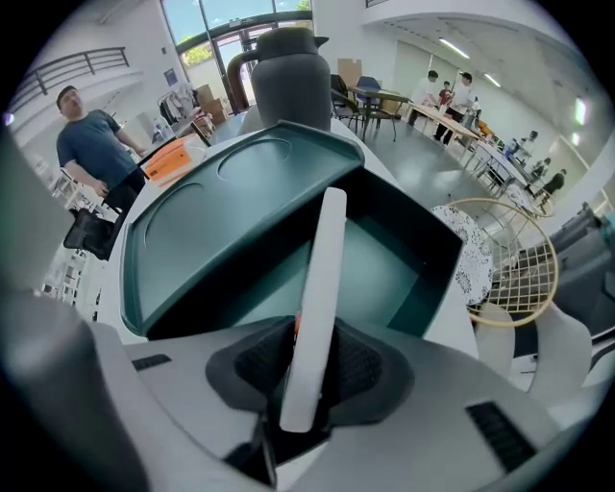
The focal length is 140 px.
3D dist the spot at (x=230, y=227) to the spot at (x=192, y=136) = 0.381 meters
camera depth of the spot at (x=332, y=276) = 0.093 meters
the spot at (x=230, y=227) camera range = 0.094 meters
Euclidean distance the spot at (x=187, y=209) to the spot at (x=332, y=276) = 0.139 meters
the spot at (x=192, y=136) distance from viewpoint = 0.247 meters
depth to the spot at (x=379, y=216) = 0.148 meters
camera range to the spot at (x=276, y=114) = 0.183 meters
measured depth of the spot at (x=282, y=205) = 0.098 meters
